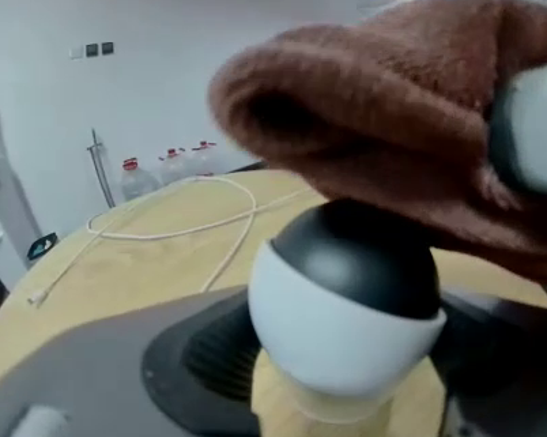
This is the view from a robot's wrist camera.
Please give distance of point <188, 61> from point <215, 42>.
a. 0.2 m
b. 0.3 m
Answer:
b
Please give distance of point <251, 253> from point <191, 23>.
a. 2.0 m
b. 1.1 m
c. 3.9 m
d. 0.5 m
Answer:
a
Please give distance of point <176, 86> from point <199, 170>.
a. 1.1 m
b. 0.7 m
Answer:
b
